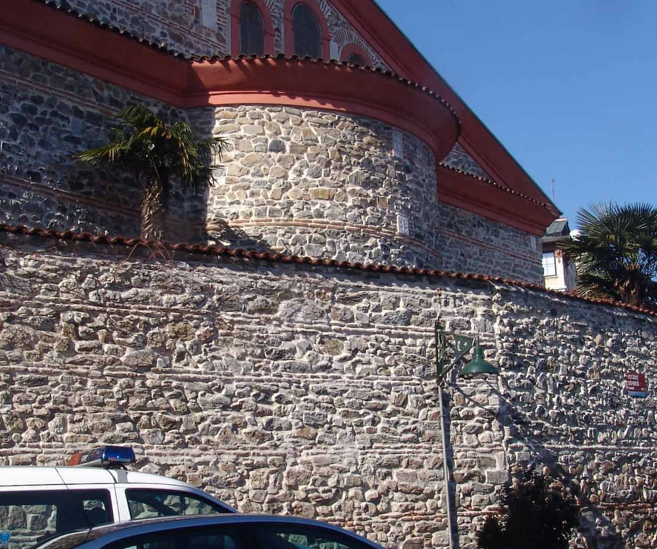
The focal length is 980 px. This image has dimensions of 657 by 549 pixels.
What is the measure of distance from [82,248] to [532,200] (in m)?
15.3

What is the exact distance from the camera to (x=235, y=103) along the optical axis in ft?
54.1

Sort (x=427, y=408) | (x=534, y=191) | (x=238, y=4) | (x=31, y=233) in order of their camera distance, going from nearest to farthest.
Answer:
(x=31, y=233) → (x=427, y=408) → (x=238, y=4) → (x=534, y=191)

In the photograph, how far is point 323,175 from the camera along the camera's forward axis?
1626 centimetres

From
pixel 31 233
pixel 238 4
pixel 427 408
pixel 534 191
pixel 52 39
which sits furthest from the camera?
pixel 534 191

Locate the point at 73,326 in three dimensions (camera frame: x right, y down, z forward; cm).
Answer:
(-266, 54, 1005)

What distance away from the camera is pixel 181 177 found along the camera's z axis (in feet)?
47.2

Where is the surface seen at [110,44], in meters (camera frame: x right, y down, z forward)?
(-3.46, -3.64, 15.41)

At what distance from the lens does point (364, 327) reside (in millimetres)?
12035

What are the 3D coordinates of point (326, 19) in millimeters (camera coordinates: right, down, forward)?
(-59, -5328, 20695)

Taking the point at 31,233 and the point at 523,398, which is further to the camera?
the point at 523,398

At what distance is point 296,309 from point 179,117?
6304mm

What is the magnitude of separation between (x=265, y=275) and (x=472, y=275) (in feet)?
9.99

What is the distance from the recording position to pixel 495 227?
74.9 ft

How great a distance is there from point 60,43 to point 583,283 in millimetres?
14332

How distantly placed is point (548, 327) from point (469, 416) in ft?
7.14

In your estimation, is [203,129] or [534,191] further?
[534,191]

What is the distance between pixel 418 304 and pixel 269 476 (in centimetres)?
309

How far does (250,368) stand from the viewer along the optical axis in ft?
36.4

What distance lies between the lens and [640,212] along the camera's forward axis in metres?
24.2

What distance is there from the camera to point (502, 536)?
35.5ft

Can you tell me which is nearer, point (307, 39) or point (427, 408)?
point (427, 408)

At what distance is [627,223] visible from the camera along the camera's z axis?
24.1 metres
